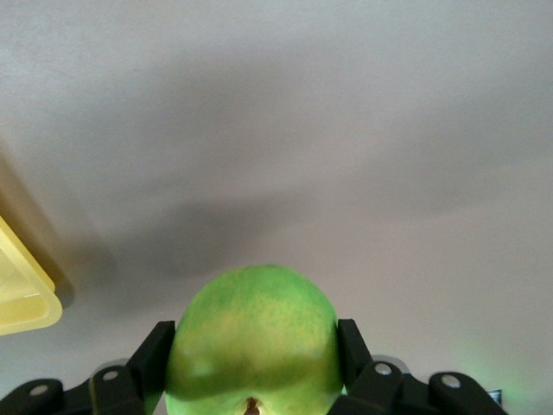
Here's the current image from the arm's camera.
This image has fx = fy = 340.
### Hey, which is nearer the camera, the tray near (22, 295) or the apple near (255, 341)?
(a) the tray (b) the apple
b

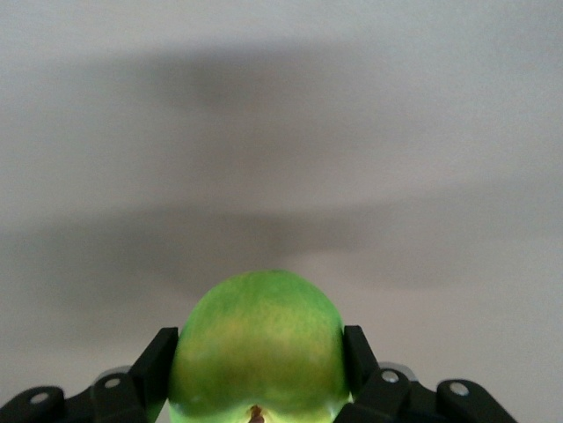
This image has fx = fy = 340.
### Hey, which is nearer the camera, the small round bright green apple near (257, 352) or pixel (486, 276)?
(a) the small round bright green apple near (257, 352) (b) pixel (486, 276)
a

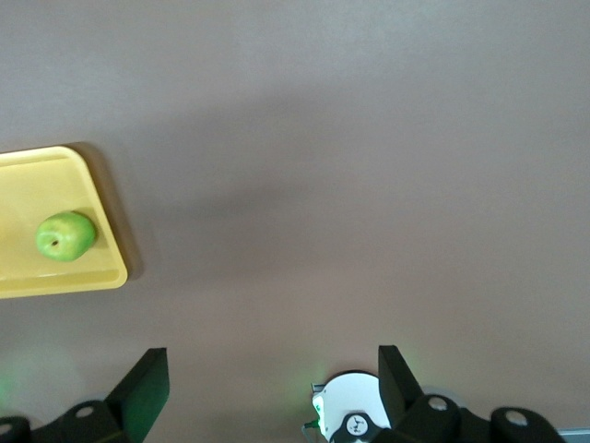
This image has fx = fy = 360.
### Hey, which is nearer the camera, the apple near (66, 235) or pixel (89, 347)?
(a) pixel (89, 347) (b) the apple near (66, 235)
b

